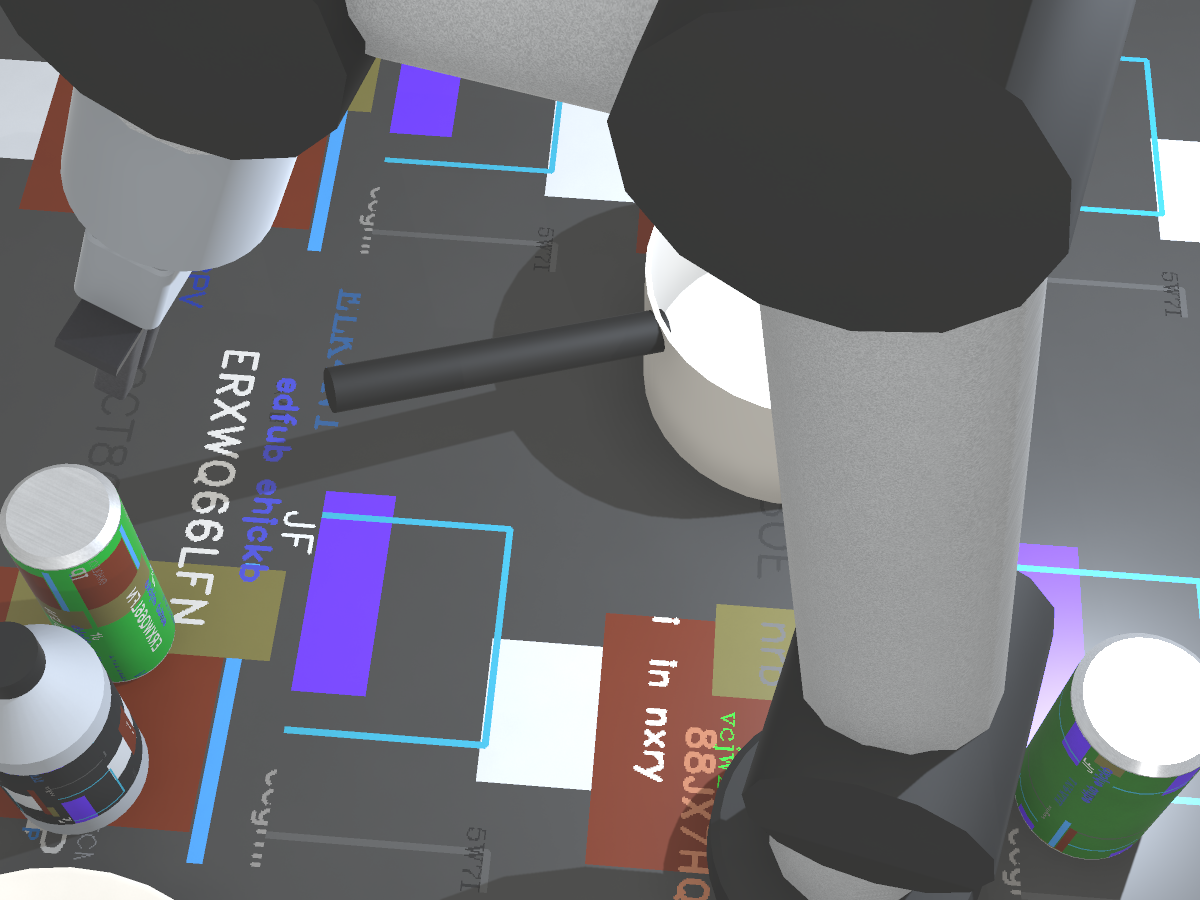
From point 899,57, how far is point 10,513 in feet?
1.846

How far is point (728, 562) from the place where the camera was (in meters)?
0.926

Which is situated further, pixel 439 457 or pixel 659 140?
pixel 439 457

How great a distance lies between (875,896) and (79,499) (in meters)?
0.391

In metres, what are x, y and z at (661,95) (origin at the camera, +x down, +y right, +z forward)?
(-0.071, 0.012, 0.357)

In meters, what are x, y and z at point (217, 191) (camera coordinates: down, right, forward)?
(-0.075, -0.111, 0.517)

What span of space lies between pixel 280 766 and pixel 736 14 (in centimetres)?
61.2

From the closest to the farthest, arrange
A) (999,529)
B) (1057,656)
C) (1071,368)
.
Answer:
(999,529)
(1057,656)
(1071,368)

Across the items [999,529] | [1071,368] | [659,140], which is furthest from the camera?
[1071,368]

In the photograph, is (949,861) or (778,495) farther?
(778,495)

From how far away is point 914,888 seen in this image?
0.694 m

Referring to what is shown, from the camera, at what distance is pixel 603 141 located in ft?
3.495

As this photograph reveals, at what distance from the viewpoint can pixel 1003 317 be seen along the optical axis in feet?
1.422

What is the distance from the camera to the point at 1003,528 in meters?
0.526

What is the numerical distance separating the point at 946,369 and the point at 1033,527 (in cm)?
52.2

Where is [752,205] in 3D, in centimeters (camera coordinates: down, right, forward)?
(-5.2, 3.2, 37.7)

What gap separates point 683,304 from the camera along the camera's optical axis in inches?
39.44

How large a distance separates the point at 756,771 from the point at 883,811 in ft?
0.168

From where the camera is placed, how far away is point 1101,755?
29.59 inches

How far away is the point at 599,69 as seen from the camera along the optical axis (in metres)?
0.391

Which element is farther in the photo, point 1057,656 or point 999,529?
point 1057,656

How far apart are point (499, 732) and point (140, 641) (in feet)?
0.587

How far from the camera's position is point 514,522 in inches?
36.83
